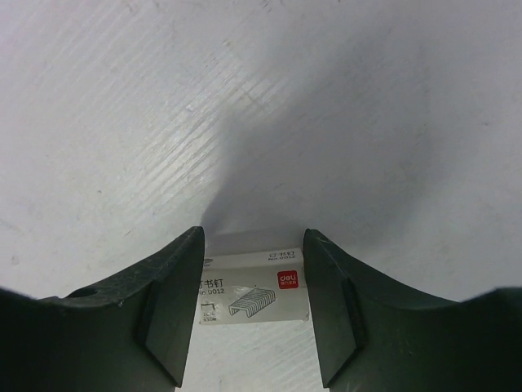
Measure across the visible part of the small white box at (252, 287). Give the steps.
Real size: about 3.0 cm
Endpoints: (250, 253), (254, 321)
Size in pixels = sqrt((254 - 250)^2 + (321 - 253)^2) = 68 px
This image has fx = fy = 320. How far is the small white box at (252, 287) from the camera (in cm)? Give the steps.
Distance from the camera = focal length * real size / size in pixels = 320 * 3.0 / 68 = 14.1 cm
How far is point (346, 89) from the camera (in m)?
0.126
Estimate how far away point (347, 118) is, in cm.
13.0
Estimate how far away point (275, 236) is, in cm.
15.0
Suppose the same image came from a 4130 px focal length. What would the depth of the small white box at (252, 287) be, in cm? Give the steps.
Distance from the camera = focal length * real size / size in pixels = 4130 * 3.0 / 68 = 182.2 cm
